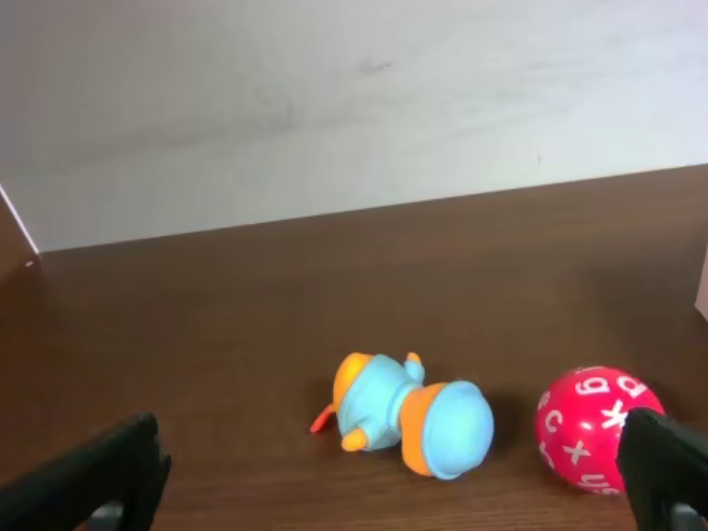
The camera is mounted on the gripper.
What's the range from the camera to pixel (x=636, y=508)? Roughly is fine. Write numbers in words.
Nine centimetres.
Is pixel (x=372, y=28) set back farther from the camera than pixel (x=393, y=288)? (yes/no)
Yes.
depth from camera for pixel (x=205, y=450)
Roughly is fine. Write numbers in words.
Thirty-three centimetres.
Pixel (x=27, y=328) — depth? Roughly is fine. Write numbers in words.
Fifty-three centimetres.
